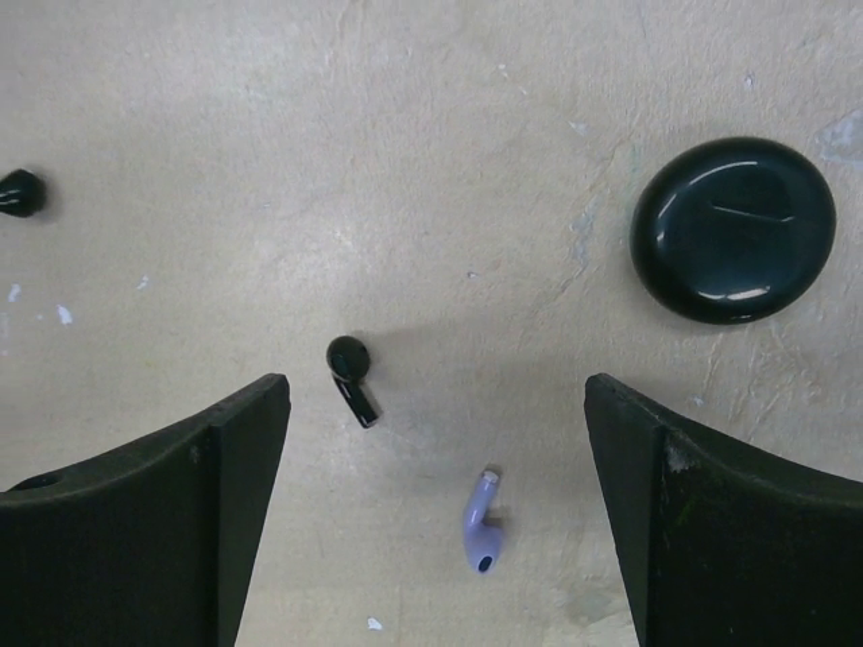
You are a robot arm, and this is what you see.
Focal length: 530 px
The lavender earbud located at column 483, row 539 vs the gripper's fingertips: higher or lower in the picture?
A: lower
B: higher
A: lower
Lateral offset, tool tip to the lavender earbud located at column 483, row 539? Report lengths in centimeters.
right: 1.6 centimeters
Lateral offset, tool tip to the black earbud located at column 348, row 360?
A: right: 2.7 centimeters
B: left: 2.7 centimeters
B: left: 2.7 centimeters
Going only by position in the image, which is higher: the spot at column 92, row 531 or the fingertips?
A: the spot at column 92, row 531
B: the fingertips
B: the fingertips
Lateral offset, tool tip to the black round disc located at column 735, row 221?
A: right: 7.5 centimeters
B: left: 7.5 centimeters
A: right: 7.5 centimeters
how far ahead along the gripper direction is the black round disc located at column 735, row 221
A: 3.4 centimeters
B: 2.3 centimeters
B: 2.3 centimeters
